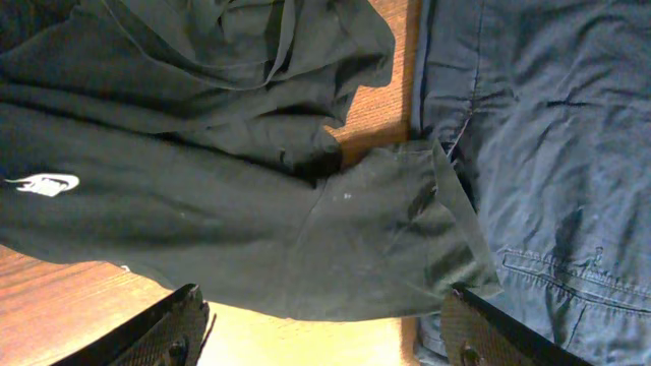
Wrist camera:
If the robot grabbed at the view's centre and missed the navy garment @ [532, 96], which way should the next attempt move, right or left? Right
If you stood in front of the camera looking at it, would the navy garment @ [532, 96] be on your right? No
